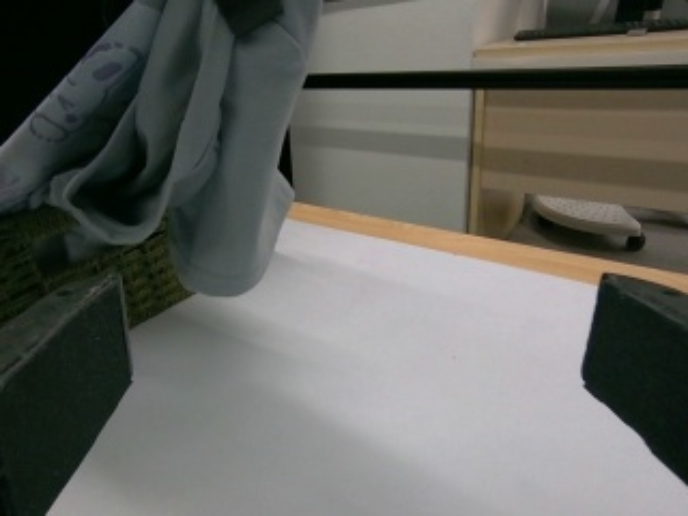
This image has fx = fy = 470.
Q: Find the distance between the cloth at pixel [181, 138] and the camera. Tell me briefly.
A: 0.231 m.
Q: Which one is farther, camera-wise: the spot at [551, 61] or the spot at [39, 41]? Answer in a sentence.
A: The spot at [551, 61] sits farther back.
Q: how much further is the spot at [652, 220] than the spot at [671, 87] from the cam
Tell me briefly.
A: Close to 0.957 m.
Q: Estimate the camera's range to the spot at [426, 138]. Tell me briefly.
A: Estimated at 1.446 m.
